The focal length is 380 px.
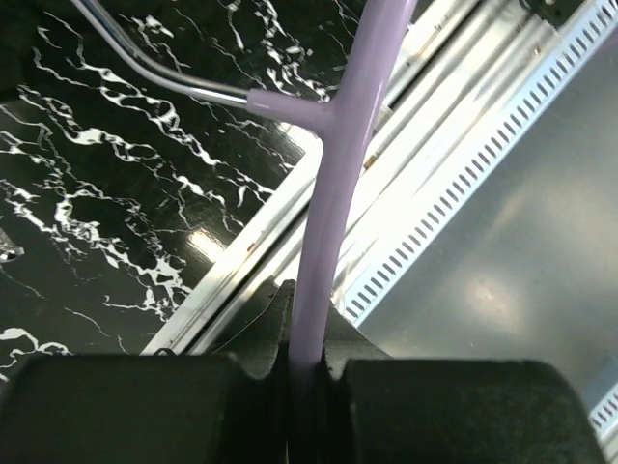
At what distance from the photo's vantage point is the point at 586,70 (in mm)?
422

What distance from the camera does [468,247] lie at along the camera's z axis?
0.437 m

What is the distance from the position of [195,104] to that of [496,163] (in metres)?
0.335

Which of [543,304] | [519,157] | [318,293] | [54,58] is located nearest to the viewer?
[318,293]

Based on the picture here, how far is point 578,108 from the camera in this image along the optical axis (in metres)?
0.428

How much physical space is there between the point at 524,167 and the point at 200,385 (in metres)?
0.483

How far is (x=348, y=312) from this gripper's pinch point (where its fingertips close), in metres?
0.293

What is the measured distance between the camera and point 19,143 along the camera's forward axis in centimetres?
36.1

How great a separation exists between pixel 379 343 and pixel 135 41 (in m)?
0.411

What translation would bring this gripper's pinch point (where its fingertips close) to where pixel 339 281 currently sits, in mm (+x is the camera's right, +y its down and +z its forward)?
(34, 33, 275)

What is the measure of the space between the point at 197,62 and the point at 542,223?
1.394ft

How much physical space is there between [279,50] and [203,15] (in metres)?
0.080

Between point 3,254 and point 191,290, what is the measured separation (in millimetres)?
187

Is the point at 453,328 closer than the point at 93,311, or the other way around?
the point at 93,311

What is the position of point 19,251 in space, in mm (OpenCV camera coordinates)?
(-294, 16, 376)

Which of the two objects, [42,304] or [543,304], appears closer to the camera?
[42,304]

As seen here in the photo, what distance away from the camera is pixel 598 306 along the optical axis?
1.550 feet

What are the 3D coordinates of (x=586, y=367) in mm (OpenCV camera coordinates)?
(360, 172, 485)

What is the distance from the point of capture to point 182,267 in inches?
15.75

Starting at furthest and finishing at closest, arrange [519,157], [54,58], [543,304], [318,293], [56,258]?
[543,304]
[519,157]
[56,258]
[54,58]
[318,293]

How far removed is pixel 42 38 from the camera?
350 millimetres

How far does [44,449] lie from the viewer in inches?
1.13

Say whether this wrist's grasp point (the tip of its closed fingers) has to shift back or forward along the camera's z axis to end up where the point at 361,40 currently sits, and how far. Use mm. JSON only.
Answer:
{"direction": "back", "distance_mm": 88}

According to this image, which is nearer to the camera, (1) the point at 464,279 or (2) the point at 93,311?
(2) the point at 93,311

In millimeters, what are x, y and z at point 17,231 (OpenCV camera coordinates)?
(-294, -4, 374)

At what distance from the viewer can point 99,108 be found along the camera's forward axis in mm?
366

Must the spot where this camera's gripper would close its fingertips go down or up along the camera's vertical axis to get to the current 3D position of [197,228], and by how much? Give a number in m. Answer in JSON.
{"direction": "up", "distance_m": 0.027}
